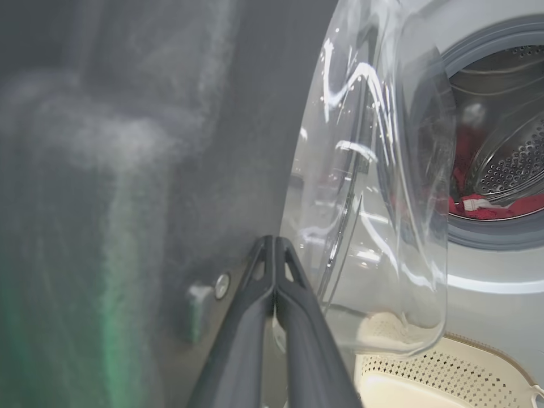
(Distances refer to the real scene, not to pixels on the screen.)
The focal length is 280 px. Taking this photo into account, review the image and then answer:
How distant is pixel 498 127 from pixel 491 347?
46.4 cm

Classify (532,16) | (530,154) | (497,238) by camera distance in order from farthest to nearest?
(530,154) → (497,238) → (532,16)

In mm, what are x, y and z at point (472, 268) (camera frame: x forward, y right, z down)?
(456, 336, 110)

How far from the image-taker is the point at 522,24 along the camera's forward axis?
11.87 inches

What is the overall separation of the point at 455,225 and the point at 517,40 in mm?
271

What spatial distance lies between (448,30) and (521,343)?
20.51 inches

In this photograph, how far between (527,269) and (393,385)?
12.26 inches

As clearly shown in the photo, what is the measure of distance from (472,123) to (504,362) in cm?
50.9

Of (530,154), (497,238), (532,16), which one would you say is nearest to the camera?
(532,16)

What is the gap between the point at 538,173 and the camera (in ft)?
1.883

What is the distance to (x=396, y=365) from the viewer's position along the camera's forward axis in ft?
1.706

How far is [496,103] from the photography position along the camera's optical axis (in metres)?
0.586

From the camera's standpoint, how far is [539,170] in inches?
22.54

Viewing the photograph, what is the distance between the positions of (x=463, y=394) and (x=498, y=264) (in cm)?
24.9

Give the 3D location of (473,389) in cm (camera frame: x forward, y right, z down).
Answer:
(47.2, 35.6, 32.8)

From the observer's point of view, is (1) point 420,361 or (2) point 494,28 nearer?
(2) point 494,28

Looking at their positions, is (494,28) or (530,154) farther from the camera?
(530,154)

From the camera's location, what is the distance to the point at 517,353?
467 millimetres

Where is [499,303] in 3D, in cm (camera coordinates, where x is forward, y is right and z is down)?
(44.0, 37.3, 16.4)

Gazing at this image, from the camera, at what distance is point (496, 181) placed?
2.078 feet

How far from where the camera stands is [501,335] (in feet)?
1.529

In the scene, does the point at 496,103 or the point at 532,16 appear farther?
the point at 496,103

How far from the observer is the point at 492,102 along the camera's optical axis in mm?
589
